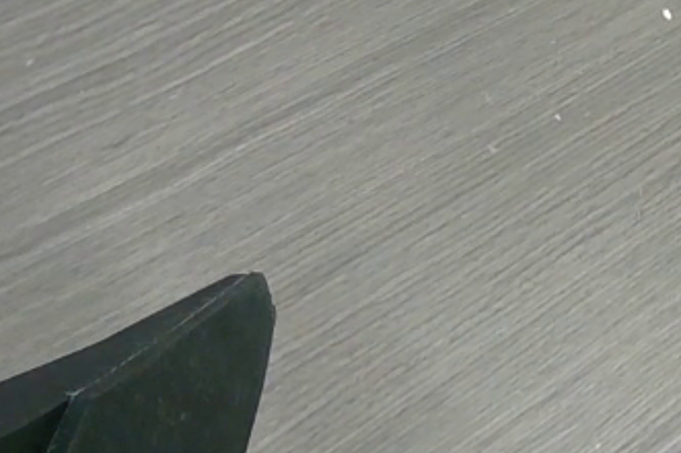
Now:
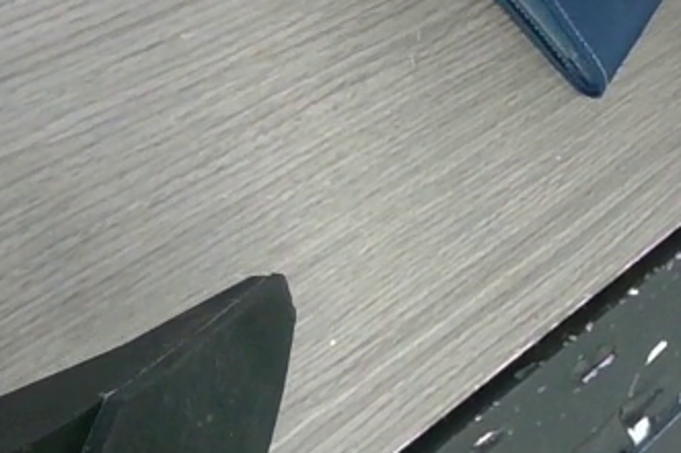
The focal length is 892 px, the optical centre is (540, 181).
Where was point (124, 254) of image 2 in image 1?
[434, 378]
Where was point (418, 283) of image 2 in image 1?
[665, 393]
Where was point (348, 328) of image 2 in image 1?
[610, 433]
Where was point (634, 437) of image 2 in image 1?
out of view
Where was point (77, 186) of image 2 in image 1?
[400, 330]
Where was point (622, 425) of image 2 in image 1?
out of view
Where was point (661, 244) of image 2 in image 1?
out of view
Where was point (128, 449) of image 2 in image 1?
on the gripper
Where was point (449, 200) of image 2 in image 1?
out of view
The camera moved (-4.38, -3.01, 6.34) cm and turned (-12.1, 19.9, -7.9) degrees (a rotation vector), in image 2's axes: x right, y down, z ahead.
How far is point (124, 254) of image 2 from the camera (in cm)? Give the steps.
Match in image 1: (434, 378)
Lens distortion: small
With the camera's turn undone = (434, 378) rotated by (12.1, -19.9, 7.9) degrees = (82, 156)
Disparity in y = 156 − 254 = -98 px
Pixels from centre = 156 − 181 = -25 px
Depth = (focal length × move down − pixels from centre × move ahead) ÷ disparity = (892 × (-3.01) − (-25) × 6.34) ÷ (-98) = (-2684.92 − (-158.5)) ÷ (-98) = -2526.42 ÷ (-98) = 25.8 cm
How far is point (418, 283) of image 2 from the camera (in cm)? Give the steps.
Match in image 1: (665, 393)
Lens distortion: small
With the camera's turn undone = (665, 393) rotated by (12.1, -19.9, 7.9) degrees = (335, 195)
Disparity in y = 195 − 283 = -88 px
Pixels from centre = 195 − 181 = 14 px
Depth = (focal length × move down − pixels from centre × move ahead) ÷ disparity = (892 × (-3.01) − 14 × 6.34) ÷ (-88) = (-2684.92 − 88.76) ÷ (-88) = -2773.68 ÷ (-88) = 31.5 cm
